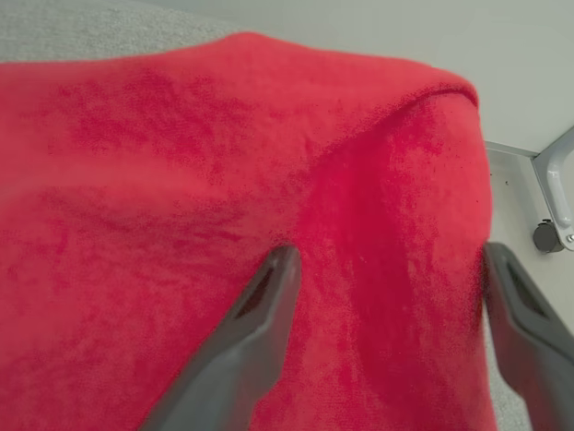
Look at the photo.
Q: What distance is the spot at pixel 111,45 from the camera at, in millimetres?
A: 250 mm
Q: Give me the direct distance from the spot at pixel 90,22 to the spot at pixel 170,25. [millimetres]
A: 42 mm
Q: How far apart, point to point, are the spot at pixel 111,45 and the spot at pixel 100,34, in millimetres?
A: 10 mm
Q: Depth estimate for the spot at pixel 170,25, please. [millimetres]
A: 277 mm
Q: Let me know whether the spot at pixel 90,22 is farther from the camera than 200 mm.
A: yes
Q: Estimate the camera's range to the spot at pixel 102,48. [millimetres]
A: 246 mm
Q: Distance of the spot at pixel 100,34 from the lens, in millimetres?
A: 253 mm
